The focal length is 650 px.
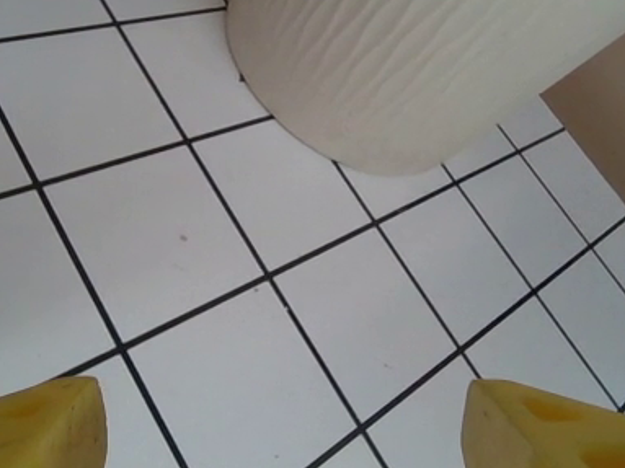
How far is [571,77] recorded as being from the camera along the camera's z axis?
0.682 metres

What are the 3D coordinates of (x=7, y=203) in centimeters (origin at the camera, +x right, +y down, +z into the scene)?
(-16.0, -1.6, 32.8)

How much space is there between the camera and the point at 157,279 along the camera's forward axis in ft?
1.153

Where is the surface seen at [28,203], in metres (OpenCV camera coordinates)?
(-0.151, -0.016, 0.333)

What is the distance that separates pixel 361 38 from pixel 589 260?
30.6cm

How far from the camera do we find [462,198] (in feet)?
1.676

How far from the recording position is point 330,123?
0.428 m

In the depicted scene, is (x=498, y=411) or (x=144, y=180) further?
(x=144, y=180)

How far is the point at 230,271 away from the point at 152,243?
4.8 centimetres

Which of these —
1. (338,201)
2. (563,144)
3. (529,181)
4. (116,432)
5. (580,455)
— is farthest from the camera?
(563,144)

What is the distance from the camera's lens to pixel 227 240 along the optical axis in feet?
1.265

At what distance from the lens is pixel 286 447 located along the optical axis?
34.6cm

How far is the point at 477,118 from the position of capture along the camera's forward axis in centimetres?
41.6

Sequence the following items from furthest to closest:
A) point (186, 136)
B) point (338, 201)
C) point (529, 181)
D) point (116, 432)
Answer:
1. point (529, 181)
2. point (338, 201)
3. point (186, 136)
4. point (116, 432)

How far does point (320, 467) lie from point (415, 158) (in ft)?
0.713

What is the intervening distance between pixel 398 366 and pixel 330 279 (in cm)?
6.6

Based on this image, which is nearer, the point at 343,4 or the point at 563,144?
the point at 343,4

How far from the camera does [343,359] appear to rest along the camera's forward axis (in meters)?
0.388

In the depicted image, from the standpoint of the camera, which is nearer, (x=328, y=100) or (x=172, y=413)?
(x=172, y=413)

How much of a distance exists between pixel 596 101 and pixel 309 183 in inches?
15.39

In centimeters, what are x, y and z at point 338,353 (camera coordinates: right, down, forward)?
(1.5, 6.9, 38.8)

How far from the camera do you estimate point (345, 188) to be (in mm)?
453

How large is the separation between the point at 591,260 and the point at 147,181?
0.379 meters
